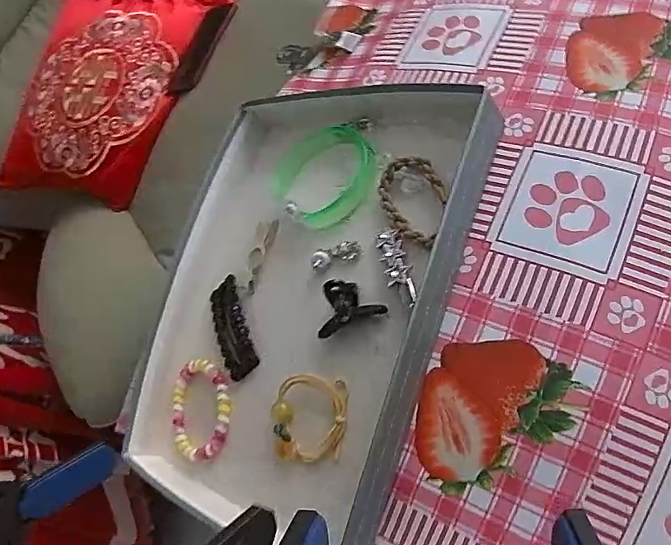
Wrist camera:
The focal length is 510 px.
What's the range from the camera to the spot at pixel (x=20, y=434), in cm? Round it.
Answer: ~73cm
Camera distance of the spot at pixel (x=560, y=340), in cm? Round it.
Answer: ~23cm
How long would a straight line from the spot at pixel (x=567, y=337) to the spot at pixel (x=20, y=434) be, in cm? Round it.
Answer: ~86cm
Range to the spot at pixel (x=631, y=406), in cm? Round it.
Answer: ~20cm
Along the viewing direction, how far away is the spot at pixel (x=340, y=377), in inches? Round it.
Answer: ~11in
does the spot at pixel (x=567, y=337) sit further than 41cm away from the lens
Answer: no
